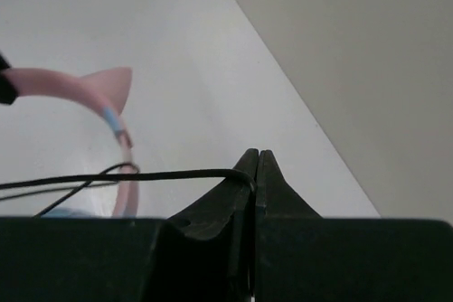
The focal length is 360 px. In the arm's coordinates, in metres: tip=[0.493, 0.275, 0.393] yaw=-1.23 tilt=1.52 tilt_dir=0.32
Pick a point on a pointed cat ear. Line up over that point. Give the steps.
Pointed cat ear: pixel (113, 81)
Where the gripper would land: (189, 299)
Gap right in the picture ~ -0.097 m
Gap up in the picture ~ 0.117 m
Picture right, in the arm's axes = (cos(yaw), sin(yaw)) = (cos(-1.23), sin(-1.23)) = (0.334, -0.942)
Picture up, in the arm's axes = (-sin(yaw), cos(yaw)) = (0.942, 0.334)
Move = gap right * picture right + gap up * picture up = -0.097 * (0.334, -0.942) + 0.117 * (0.942, 0.334) = (0.078, 0.130) m
Target = tip + move = (0.493, 0.275) + (0.078, 0.130) = (0.571, 0.405) m
Length of the move = sqrt(0.078**2 + 0.130**2) = 0.152 m
Already lined up (within 0.02 m)? 0.152 >= 0.02, so no
